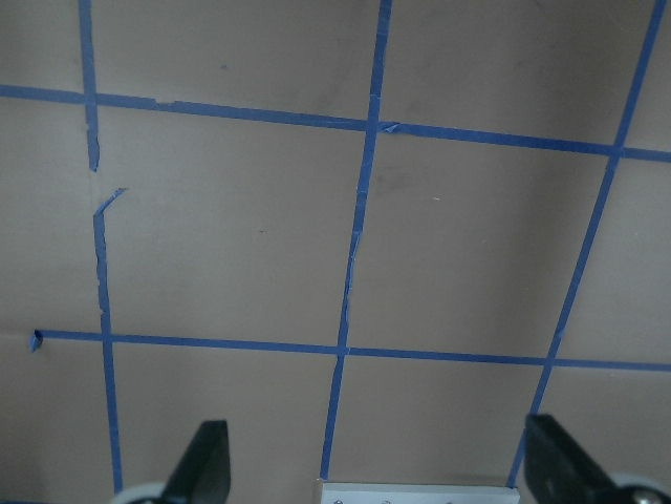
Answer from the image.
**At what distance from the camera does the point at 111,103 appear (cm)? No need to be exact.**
about 42 cm

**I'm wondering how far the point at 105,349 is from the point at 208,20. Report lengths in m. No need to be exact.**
about 0.34 m

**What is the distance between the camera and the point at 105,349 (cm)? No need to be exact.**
about 51 cm

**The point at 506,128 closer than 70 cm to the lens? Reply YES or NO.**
YES

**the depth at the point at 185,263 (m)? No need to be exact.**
about 0.48 m

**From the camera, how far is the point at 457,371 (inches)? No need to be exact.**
about 21 in

